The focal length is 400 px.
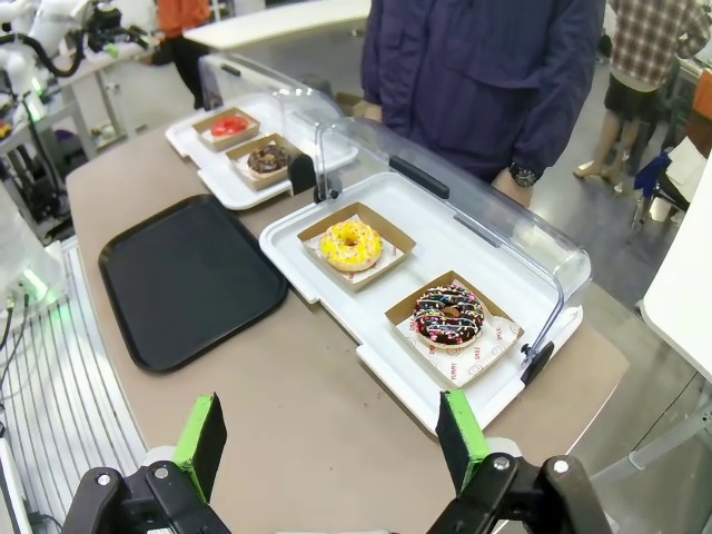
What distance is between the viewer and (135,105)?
9.928ft

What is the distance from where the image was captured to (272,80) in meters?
0.686

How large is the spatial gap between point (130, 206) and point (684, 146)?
7.907ft

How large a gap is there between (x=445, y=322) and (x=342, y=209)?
0.896 ft

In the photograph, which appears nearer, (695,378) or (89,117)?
(695,378)

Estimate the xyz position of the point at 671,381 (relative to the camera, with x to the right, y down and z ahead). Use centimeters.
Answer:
(136.9, 45.9, 131.7)

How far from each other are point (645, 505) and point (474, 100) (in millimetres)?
1455

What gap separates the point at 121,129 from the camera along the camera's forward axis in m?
2.678

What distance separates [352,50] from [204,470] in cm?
412.9

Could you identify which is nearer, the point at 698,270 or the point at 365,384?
the point at 365,384

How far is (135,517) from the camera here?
0.079 m

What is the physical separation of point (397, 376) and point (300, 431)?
133 millimetres

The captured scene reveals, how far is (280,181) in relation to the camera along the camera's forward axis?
76.6cm

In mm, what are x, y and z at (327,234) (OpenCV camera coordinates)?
(-45, -65, 625)

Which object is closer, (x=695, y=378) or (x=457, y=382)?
(x=457, y=382)

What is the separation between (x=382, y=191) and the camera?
74.6 centimetres

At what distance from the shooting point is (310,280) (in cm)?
59.5

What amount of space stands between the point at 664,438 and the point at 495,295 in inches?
23.89

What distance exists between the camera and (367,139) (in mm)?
533

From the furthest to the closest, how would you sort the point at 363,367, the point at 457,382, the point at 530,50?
the point at 530,50 → the point at 363,367 → the point at 457,382

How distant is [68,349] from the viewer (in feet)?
2.195

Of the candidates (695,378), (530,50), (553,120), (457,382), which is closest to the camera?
(457,382)

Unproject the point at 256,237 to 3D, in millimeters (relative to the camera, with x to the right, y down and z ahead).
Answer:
(-172, -65, 675)
